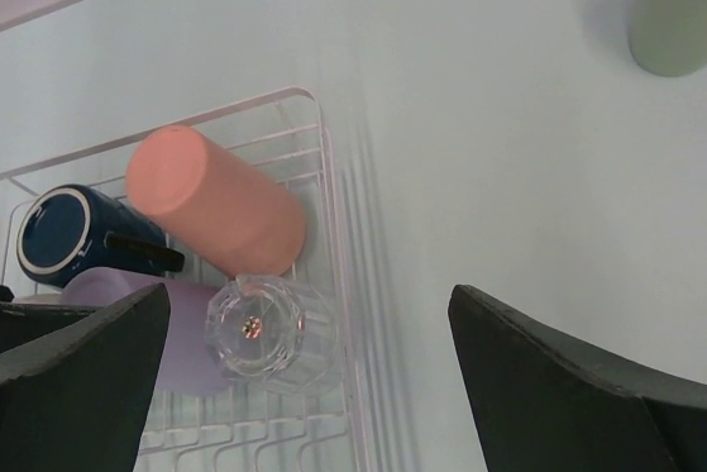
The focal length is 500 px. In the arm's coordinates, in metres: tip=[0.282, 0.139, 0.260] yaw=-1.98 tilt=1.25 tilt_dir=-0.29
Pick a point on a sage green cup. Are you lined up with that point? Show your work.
Sage green cup: at (669, 29)
Spot straight below the gripper: (423, 367)
Error right in the image ≈ 0.183 m
Error up in the image ≈ 0.203 m
Image right, in the arm's axes = (cos(yaw), sin(yaw)) = (cos(-1.98), sin(-1.98)) = (-0.398, -0.917)
Image up, in the arm's axes = (-sin(yaw), cos(yaw)) = (0.917, -0.398)
Move = error right · image right + error up · image up = 0.183 · (-0.398, -0.917) + 0.203 · (0.917, -0.398) = (0.113, -0.249) m
Target = tip + move = (0.282, 0.139) + (0.113, -0.249) = (0.395, -0.110) m
Distance to move = √(0.113² + (-0.249)²) = 0.273 m
Lined up (within 0.02 m)? 0.273 ≥ 0.02, so no
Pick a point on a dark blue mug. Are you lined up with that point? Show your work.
Dark blue mug: at (76, 230)
Spot straight below the gripper: (423, 367)
Error right in the image ≈ -0.232 m
Error up in the image ≈ 0.097 m
Image right, in the arm's axes = (cos(yaw), sin(yaw)) = (cos(-1.98), sin(-1.98)) = (-0.398, -0.917)
Image up, in the arm's axes = (-sin(yaw), cos(yaw)) = (0.917, -0.398)
Move = error right · image right + error up · image up = -0.232 · (-0.398, -0.917) + 0.097 · (0.917, -0.398) = (0.181, 0.174) m
Target = tip + move = (0.282, 0.139) + (0.181, 0.174) = (0.463, 0.313) m
Distance to move = √(0.181² + 0.174²) = 0.251 m
Lined up (within 0.02 m)? 0.251 ≥ 0.02, so no
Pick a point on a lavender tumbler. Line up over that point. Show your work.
Lavender tumbler: at (189, 371)
Spot straight below the gripper: (423, 367)
Error right in the image ≈ -0.143 m
Error up in the image ≈ -0.005 m
Image right, in the arm's axes = (cos(yaw), sin(yaw)) = (cos(-1.98), sin(-1.98)) = (-0.398, -0.917)
Image up, in the arm's axes = (-sin(yaw), cos(yaw)) = (0.917, -0.398)
Move = error right · image right + error up · image up = -0.143 · (-0.398, -0.917) + (-0.005) · (0.917, -0.398) = (0.052, 0.133) m
Target = tip + move = (0.282, 0.139) + (0.052, 0.133) = (0.334, 0.272) m
Distance to move = √(0.052² + 0.133²) = 0.143 m
Lined up to begin with (within 0.02 m)? 0.143 ≥ 0.02, so no
